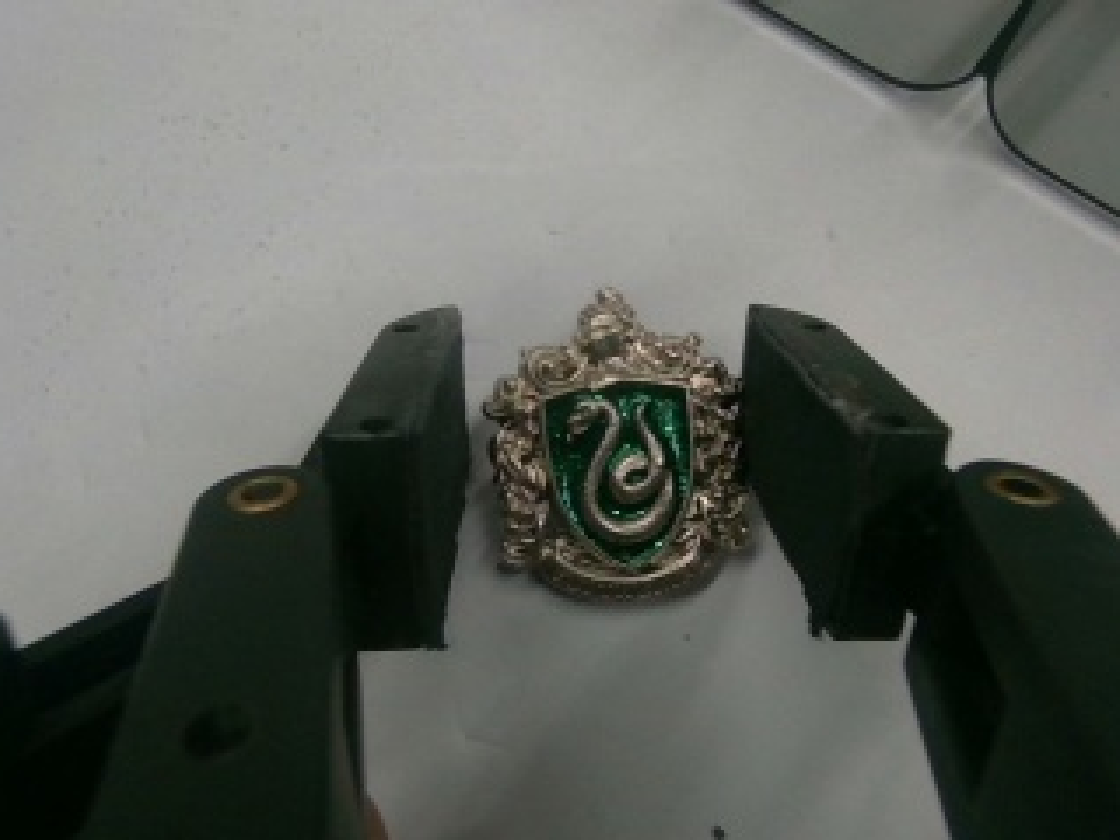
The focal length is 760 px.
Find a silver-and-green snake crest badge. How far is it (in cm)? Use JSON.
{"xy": [610, 411], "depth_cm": 9.1}
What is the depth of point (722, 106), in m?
0.133
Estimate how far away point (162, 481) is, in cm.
10.5
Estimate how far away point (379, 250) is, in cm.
12.0
